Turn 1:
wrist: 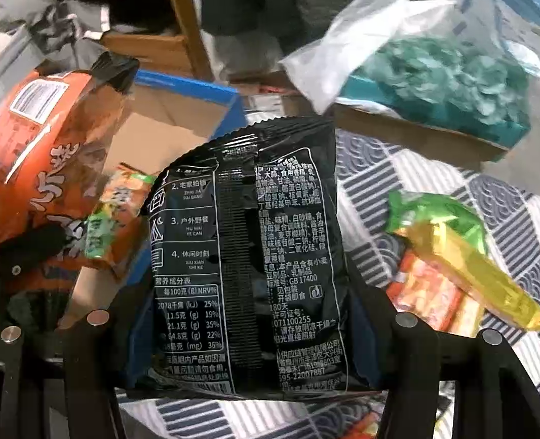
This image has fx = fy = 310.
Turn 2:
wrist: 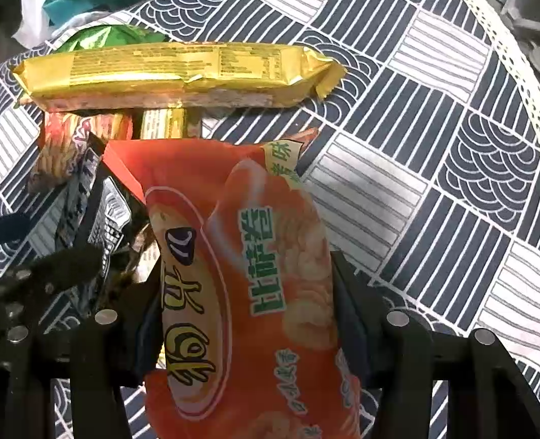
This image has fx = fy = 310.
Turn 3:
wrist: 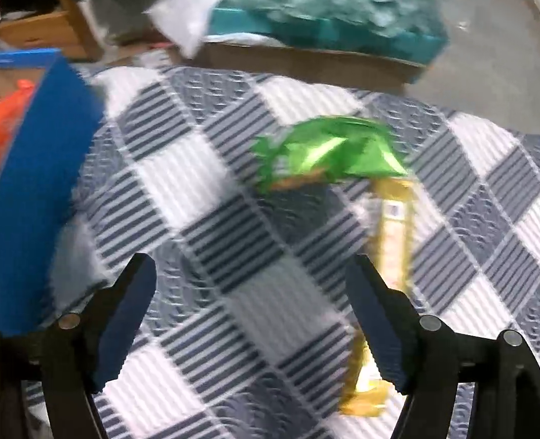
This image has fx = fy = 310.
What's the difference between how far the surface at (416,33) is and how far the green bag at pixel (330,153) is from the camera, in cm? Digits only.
9.8

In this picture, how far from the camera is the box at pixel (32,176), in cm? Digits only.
20.6

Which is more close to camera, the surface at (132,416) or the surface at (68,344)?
surface at (68,344)

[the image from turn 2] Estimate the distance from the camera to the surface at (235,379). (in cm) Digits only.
8.5

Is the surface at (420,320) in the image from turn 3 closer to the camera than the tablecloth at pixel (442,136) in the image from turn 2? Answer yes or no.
Yes

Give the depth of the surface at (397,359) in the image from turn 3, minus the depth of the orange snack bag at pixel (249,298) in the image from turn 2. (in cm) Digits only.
-2.3

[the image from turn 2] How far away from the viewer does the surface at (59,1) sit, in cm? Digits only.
27.8

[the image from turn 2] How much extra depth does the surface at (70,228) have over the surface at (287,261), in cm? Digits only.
6.3

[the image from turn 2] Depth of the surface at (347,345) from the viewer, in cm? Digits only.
8.8

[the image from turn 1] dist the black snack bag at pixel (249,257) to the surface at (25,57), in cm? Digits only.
70.6

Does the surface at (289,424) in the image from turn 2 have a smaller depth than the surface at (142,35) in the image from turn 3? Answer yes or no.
Yes

